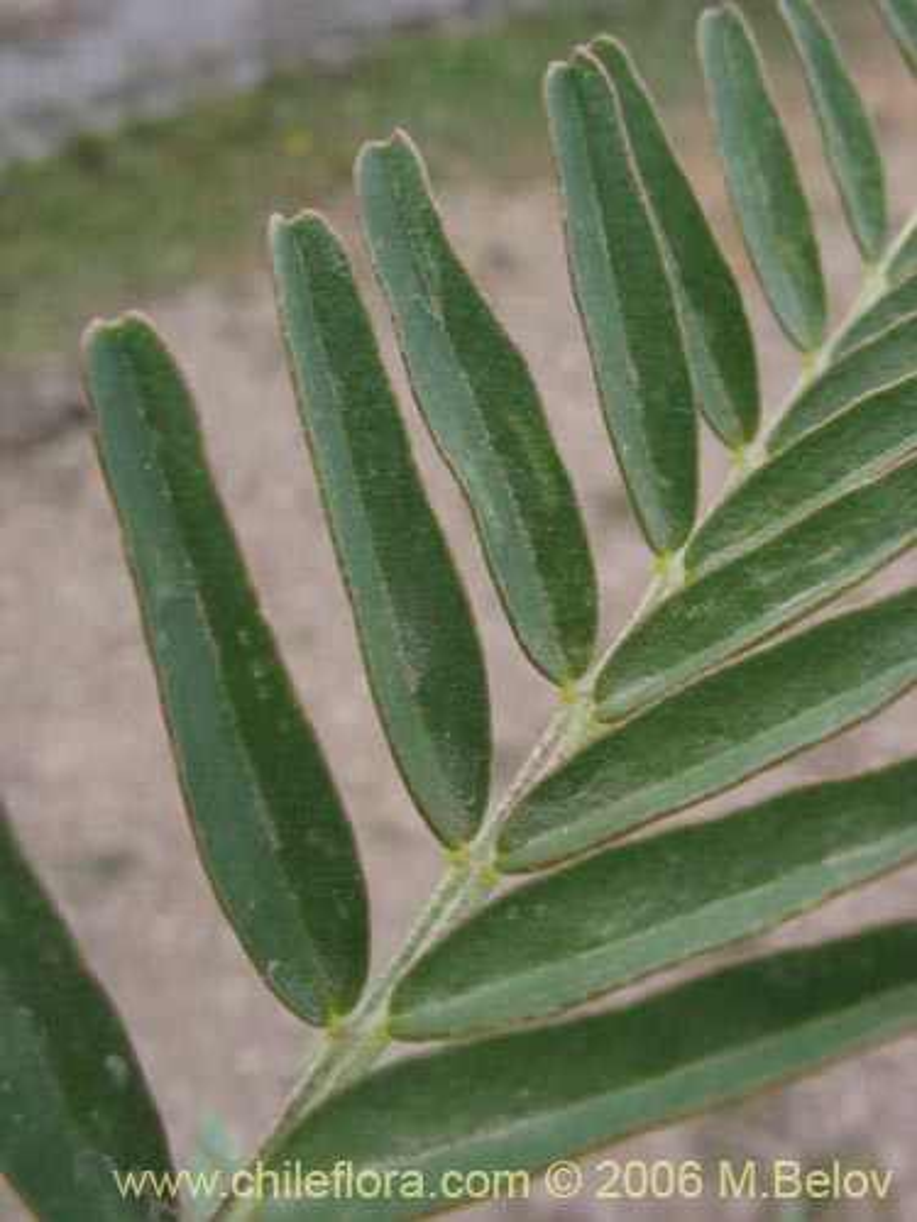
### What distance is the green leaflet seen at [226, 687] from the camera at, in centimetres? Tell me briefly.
The camera sees the green leaflet seen at [226, 687] at a depth of 9.6 centimetres.

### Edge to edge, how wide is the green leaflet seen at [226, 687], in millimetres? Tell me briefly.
The green leaflet seen at [226, 687] is approximately 4 millimetres in width.

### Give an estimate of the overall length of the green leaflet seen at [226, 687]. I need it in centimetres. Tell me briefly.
A ruler laid along the green leaflet seen at [226, 687] would read about 2.5 centimetres.

